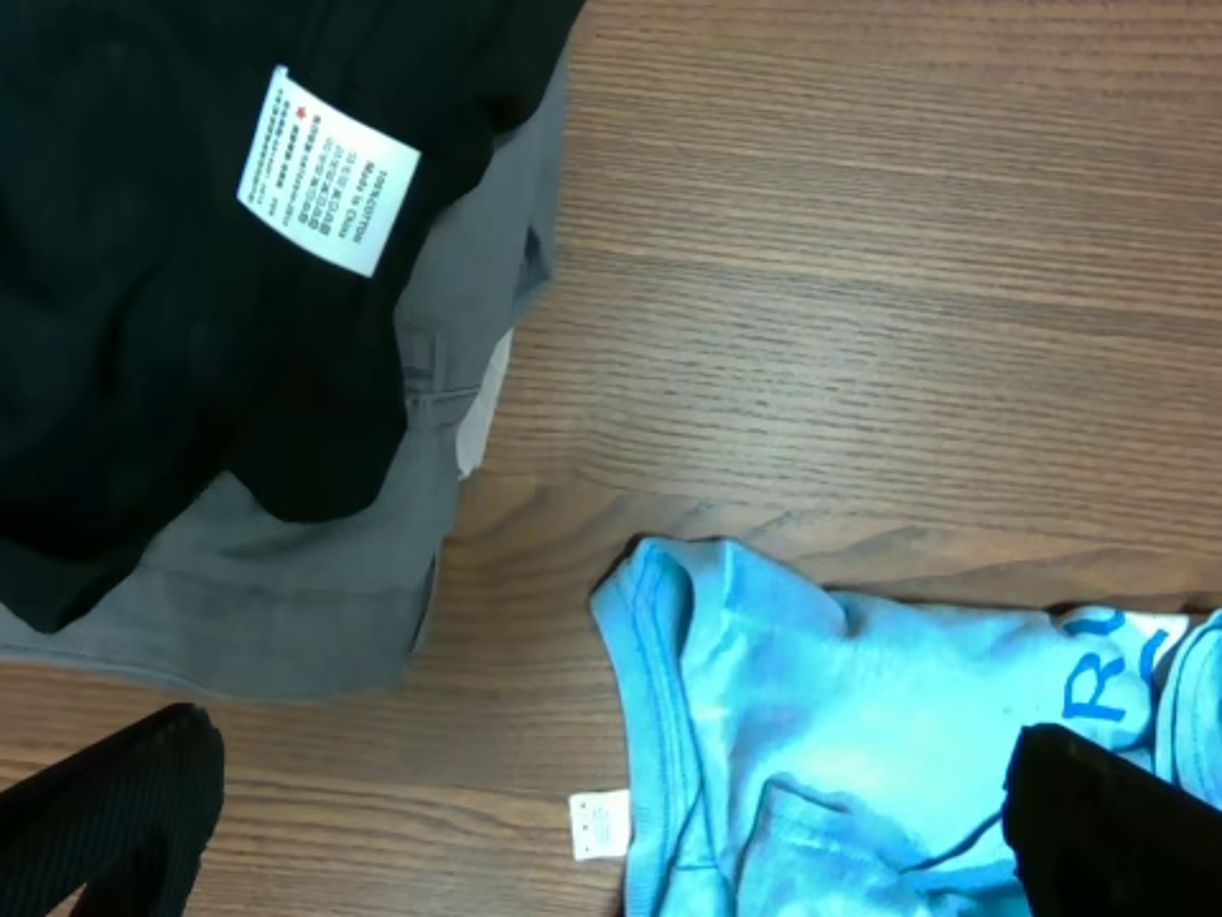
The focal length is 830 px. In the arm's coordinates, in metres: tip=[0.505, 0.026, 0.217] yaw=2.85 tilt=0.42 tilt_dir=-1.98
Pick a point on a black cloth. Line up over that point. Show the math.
Black cloth: at (105, 281)
Where the gripper would land: (584, 527)
Offset right in the picture ≈ -0.100 m
Offset up in the picture ≈ 0.067 m
Picture right, in the arm's axes = (cos(yaw), sin(yaw)) = (cos(2.85), sin(2.85)) = (-0.958, 0.287)
Picture up, in the arm's axes = (-sin(yaw), cos(yaw)) = (-0.287, -0.958)
Move = offset right × picture right + offset up × picture up = -0.100 × (-0.958, 0.287) + 0.067 × (-0.287, -0.958) = (0.077, -0.093) m
Target = tip + move = (0.505, 0.026) + (0.077, -0.093) = (0.582, -0.067) m
Distance to move = √(0.077² + (-0.093)²) = 0.121 m
Lined up before the move (within 0.02 m)? 0.121 ≥ 0.02, so no
